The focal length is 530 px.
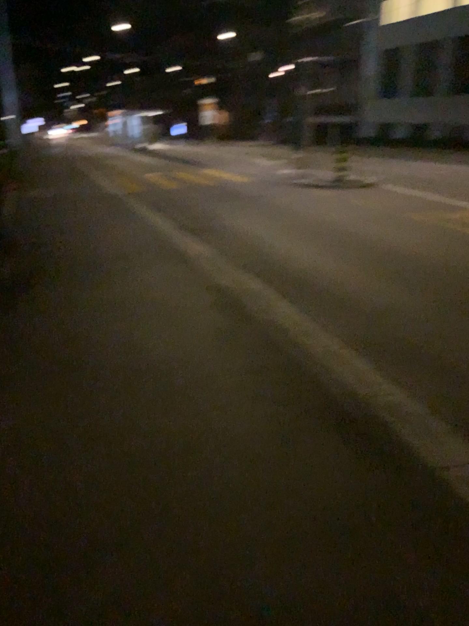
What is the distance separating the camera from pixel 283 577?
6.09 ft

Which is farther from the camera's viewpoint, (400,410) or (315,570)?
(400,410)

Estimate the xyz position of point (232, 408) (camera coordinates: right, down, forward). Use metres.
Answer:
(-0.01, 0.59, 3.01)

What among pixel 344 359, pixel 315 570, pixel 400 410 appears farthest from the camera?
pixel 344 359

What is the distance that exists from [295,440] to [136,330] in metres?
1.85

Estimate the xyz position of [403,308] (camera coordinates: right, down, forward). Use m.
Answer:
(1.60, 0.02, 4.96)

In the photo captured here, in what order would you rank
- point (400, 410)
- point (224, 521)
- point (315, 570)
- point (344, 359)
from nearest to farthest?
point (315, 570) → point (224, 521) → point (400, 410) → point (344, 359)

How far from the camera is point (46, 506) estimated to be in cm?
216

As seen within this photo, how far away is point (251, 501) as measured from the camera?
2242 millimetres

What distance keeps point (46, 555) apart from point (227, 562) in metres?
0.66

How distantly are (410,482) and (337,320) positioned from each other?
2309mm

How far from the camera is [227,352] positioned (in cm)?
381

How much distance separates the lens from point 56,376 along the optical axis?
10.8ft

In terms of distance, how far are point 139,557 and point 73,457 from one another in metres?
0.73

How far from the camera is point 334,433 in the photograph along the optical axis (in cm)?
278

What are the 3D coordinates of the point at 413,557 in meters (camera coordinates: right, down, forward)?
(0.67, 0.94, 1.97)

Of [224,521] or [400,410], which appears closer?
[224,521]

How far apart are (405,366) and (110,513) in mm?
2474

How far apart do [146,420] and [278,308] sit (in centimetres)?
228

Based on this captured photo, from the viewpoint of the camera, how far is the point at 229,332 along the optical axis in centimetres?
419

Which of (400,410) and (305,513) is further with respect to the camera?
(400,410)

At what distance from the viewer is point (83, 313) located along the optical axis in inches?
174

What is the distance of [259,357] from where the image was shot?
375 centimetres
